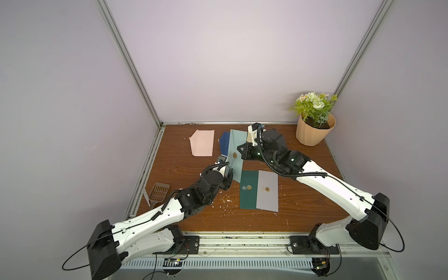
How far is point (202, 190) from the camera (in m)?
0.556
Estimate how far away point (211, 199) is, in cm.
58.6
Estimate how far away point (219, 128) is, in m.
1.202
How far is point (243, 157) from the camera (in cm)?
63.7
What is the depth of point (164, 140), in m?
1.150
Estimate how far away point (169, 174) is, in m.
0.989
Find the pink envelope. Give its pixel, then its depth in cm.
(202, 141), 112.9 cm
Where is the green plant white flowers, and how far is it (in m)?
(314, 106), 0.899 m
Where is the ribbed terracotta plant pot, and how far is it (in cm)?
(308, 135), 100.9 cm
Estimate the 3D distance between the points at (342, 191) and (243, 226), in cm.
51.1
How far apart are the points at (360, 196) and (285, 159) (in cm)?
20.2
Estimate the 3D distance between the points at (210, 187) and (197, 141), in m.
0.616
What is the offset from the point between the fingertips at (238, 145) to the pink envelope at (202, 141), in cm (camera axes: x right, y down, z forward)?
-22.3, -1.0, 39.9
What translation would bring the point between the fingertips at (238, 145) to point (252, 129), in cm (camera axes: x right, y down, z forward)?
5.1, -6.9, -6.0
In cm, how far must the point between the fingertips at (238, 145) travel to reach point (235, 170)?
11.5
